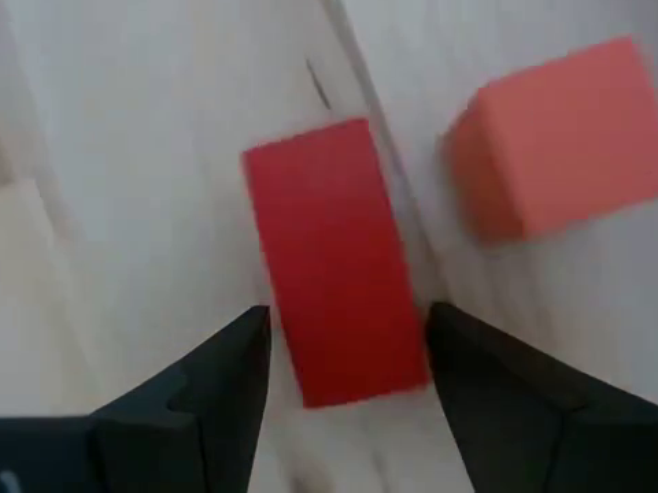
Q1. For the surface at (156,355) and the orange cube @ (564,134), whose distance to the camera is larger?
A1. the surface at (156,355)

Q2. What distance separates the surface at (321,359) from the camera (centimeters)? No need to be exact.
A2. 10 centimeters

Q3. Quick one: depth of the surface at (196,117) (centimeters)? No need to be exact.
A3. 11 centimeters

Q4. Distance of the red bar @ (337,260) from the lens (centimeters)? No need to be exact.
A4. 10 centimeters

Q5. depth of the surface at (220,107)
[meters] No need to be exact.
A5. 0.11 meters

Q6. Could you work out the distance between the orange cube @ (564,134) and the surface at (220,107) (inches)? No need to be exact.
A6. 3 inches

